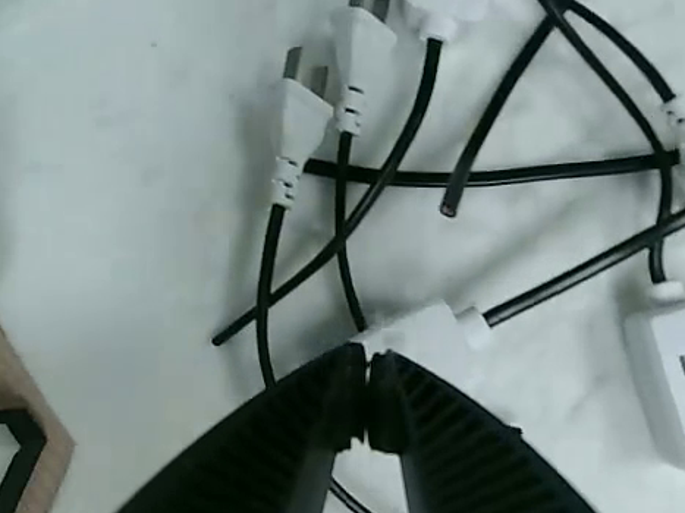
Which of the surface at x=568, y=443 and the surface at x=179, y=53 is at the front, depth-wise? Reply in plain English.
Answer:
Of the surface at x=568, y=443 and the surface at x=179, y=53, the one in front from the camera's view is the surface at x=568, y=443.
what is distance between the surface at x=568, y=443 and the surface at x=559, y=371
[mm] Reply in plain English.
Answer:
Measured point to point, the surface at x=568, y=443 and the surface at x=559, y=371 are 23 mm apart.
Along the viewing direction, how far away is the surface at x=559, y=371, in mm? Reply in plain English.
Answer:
The surface at x=559, y=371 appears at a camera distance of 218 mm.
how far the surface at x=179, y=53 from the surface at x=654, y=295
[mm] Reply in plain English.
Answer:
The distance from the surface at x=179, y=53 to the surface at x=654, y=295 is 186 mm.
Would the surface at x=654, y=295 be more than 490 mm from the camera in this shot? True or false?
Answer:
false
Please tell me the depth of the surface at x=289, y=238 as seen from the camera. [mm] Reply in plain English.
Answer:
The estimated depth of the surface at x=289, y=238 from the camera is 231 mm.
